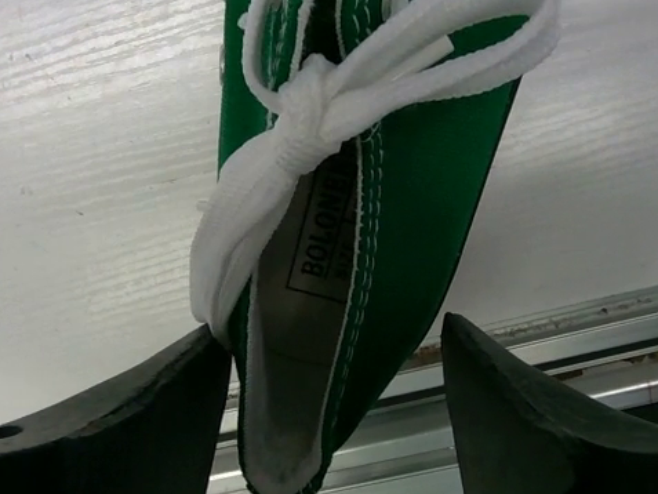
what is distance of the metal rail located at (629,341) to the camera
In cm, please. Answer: 18.7 cm
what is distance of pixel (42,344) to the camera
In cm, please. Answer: 19.9 cm
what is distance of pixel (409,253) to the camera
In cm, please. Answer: 12.7 cm
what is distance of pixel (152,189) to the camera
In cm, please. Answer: 17.6 cm
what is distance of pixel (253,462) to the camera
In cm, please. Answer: 11.5 cm
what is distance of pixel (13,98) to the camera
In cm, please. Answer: 16.9 cm
